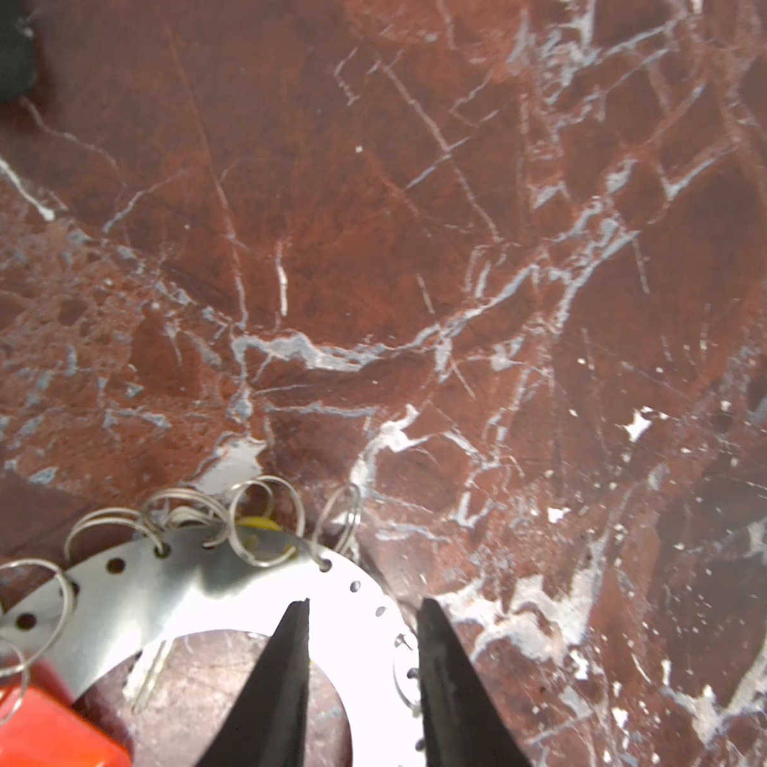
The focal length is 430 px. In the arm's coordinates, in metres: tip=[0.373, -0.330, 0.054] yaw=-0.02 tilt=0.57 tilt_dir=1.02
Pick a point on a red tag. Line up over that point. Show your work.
Red tag: at (43, 736)
Going straight down, the gripper lands at: (321, 568)
Gap right in the picture ≈ -0.069 m
Gap up in the picture ≈ -0.029 m
Picture right, in the arm's axes = (cos(yaw), sin(yaw)) = (cos(-0.02), sin(-0.02)) = (1.000, -0.020)
Picture up, in the arm's axes = (-sin(yaw), cos(yaw)) = (0.020, 1.000)
Move = gap right × picture right + gap up × picture up = -0.069 × (1.000, -0.020) + (-0.029) × (0.020, 1.000) = (-0.070, -0.028) m
New position = tip + move = (0.373, -0.330) + (-0.070, -0.028) = (0.303, -0.358) m
Length of the move = √((-0.070)² + (-0.028)²) = 0.075 m
Lined up already (within 0.02 m)? 0.075 ≥ 0.02, so no
